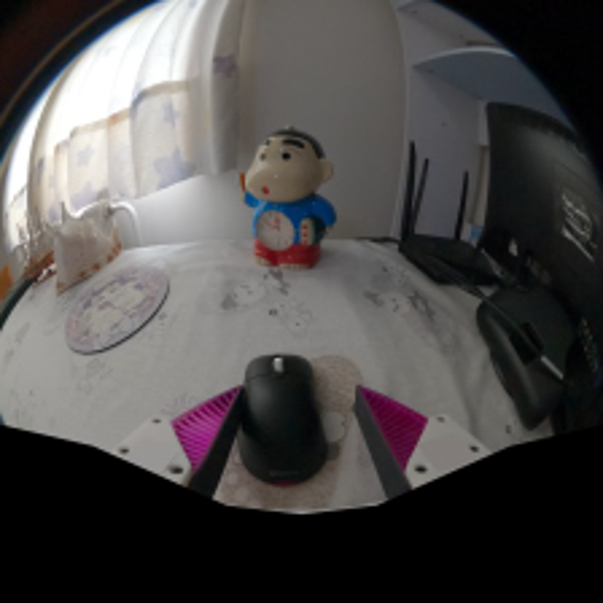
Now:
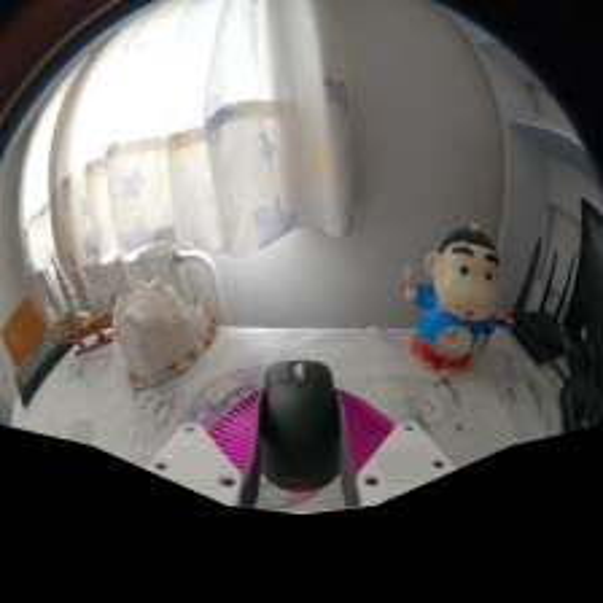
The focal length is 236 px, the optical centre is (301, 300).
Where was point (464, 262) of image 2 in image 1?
[263, 151]
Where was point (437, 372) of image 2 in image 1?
[271, 267]
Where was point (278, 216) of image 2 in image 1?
[176, 164]
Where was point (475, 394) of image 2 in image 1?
[310, 288]
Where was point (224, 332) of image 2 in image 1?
[123, 253]
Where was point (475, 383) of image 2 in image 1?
[316, 280]
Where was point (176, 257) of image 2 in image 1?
[109, 209]
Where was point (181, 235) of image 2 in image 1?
[112, 190]
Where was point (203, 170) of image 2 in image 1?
[127, 138]
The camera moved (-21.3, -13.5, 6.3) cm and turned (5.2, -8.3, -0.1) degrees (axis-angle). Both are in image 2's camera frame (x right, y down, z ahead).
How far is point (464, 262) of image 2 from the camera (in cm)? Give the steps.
Same point in image 1: (263, 151)
Lens distortion: too large to triangulate
Depth by eye: about 23.9 cm
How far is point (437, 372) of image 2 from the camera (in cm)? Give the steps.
Same point in image 1: (271, 267)
Lens distortion: too large to triangulate
Depth by eye: about 32.4 cm
